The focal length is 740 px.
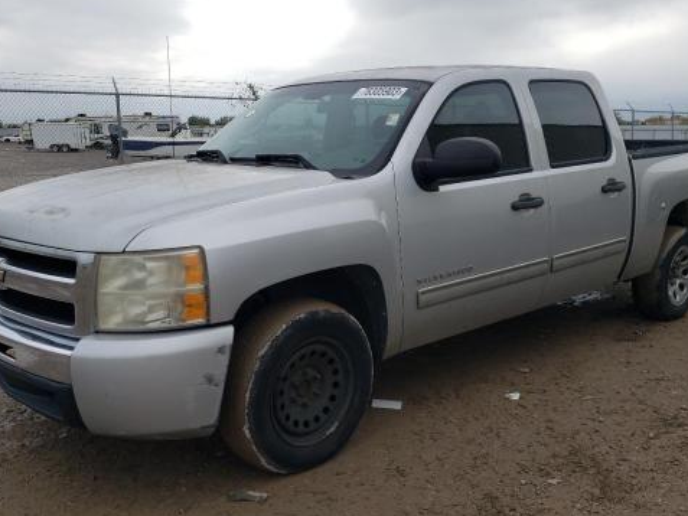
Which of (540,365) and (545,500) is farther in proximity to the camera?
(540,365)

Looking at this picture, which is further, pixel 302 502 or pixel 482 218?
pixel 482 218

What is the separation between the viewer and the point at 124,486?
323 cm

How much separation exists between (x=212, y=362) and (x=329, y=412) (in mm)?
767

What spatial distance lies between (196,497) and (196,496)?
0.03ft

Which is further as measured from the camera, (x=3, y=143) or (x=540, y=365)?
(x=3, y=143)

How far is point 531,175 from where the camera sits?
4268mm

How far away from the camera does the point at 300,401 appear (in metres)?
3.27

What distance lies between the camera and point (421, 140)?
146 inches

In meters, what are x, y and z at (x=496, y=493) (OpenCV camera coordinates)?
(0.65, 1.01, 3.16)

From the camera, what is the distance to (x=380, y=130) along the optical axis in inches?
149

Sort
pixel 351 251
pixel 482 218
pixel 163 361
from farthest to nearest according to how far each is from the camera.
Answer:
pixel 482 218, pixel 351 251, pixel 163 361

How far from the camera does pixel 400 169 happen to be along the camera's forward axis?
3569mm

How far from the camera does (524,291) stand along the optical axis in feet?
14.0

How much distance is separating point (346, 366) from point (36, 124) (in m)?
39.4

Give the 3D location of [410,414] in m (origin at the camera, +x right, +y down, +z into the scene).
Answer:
(0.36, 0.85, 3.98)

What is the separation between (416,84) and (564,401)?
1953 millimetres

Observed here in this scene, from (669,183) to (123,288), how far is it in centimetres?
411

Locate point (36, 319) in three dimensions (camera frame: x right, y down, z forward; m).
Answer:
(-1.26, 0.25, 3.00)

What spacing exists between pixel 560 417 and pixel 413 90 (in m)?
1.91

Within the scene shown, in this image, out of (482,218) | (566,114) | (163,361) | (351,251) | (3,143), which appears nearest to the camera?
(163,361)

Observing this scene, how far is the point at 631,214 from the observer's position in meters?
5.01

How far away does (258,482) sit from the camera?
324cm
